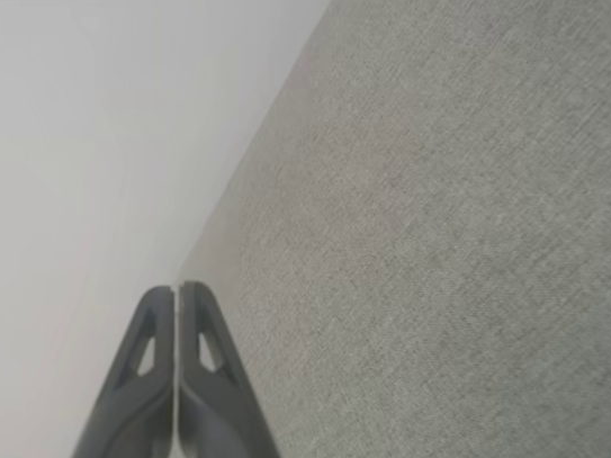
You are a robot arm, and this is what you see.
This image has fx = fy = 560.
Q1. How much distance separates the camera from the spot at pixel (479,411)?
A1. 18.7 centimeters

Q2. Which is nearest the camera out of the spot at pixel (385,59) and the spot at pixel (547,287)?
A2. the spot at pixel (547,287)

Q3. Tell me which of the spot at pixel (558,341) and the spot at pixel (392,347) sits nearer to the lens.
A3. the spot at pixel (558,341)

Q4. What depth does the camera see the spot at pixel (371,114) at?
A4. 27.7 centimeters

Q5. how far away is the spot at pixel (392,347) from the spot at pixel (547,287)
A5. 6.1 centimeters

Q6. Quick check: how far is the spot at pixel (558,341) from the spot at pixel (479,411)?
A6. 3.2 centimeters

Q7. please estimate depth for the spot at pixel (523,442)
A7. 17.3 centimeters

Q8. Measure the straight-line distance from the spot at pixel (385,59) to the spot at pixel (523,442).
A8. 17.9 centimeters

